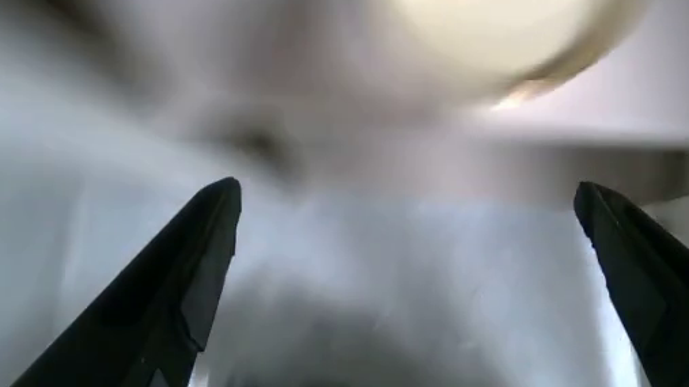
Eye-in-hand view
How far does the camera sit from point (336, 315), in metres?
Around 0.697 metres.

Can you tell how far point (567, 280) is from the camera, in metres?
Its depth is about 0.630 metres.

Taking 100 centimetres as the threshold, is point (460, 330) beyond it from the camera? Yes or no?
no

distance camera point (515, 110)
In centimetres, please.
About 28.4 centimetres from the camera.

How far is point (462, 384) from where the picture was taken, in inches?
The camera is 25.2 inches from point (462, 384).

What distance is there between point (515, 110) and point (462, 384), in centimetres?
It's about 49.6 centimetres.

